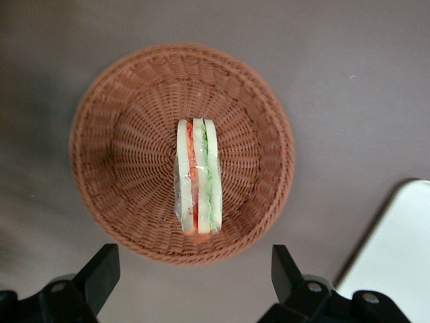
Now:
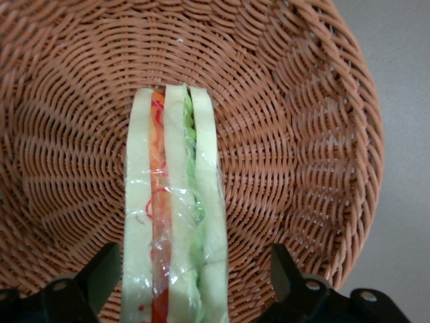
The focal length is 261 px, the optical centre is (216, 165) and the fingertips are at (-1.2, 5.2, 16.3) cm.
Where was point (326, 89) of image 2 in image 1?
[268, 121]
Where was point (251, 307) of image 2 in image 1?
[236, 231]
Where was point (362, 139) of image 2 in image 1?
[282, 145]
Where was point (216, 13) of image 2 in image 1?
[217, 81]
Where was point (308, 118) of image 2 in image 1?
[263, 133]
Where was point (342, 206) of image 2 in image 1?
[278, 176]
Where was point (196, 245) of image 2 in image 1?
[209, 188]
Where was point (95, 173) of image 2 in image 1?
[154, 161]
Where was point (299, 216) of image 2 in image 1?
[261, 183]
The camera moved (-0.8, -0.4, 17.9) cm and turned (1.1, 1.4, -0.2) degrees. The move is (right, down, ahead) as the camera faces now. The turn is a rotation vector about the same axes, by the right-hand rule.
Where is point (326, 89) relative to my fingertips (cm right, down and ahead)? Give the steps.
Match in image 1: (268, 121)
Lens distortion: small
Without the rotation = (268, 121) rotated by (-1.1, -1.4, 0.2) degrees = (261, 126)
Shift in x = 261 - 326 = -65 px
Pixels from centre = 261 - 216 = 45 px
Depth = (focal length * move right - pixels from centre * move ahead) / shift = (261 * (-0.8) - 45 * 17.9) / (-65) = (-208.8 - 805.5) / (-65) = -1014.3 / (-65) = 15.6 cm
Right of the camera = (x - centre x) * depth / focal length = (326 - 216) * 15.6 / 261 = 6.6 cm
Down from the camera = (y - centre y) * depth / focal length = (89 - 165) * 15.6 / 261 = -4.5 cm
Offset = (right, down, depth) - fingertips = (6.6, -4.5, 15.6) - (-1.2, 5.2, 16.3) = (7.8, -9.7, -0.7) cm
Between the fingers? no
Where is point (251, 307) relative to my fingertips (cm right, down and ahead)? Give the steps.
Match in image 1: (236, 231)
Lens distortion: small
Without the rotation = (236, 231) rotated by (-1.1, -1.4, 0.2) degrees = (229, 236)
Shift in y = 236 - 307 = -71 px
Pixels from centre = 236 - 165 = 71 px
Depth = (focal length * move down - pixels from centre * move ahead) / shift = (261 * (-0.4) - 71 * 17.9) / (-71) = (-104.4 - 1270.9) / (-71) = -1375.3 / (-71) = 19.4 cm
Right of the camera = (x - centre x) * depth / focal length = (251 - 216) * 19.4 / 261 = 2.6 cm
Down from the camera = (y - centre y) * depth / focal length = (307 - 165) * 19.4 / 261 = 10.6 cm
Offset = (right, down, depth) - fingertips = (2.6, 10.6, 19.4) - (-1.2, 5.2, 16.3) = (3.8, 5.4, 3.1) cm
Between the fingers? no
